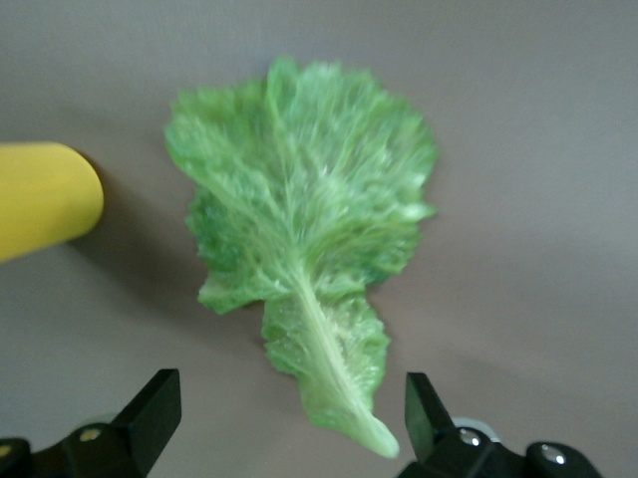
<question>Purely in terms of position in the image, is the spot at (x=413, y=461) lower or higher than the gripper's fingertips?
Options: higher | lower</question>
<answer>lower</answer>
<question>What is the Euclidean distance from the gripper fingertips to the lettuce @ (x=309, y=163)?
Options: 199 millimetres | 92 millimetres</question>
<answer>92 millimetres</answer>
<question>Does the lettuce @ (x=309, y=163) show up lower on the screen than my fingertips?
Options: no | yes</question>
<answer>no</answer>
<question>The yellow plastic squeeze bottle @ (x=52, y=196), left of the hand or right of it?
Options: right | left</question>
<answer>left</answer>
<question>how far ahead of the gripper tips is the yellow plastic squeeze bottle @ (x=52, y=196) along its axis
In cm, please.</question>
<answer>1.0 centimetres</answer>
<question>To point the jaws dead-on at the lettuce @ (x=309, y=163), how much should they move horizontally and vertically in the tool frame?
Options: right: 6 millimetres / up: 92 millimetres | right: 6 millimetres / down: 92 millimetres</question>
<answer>right: 6 millimetres / up: 92 millimetres</answer>
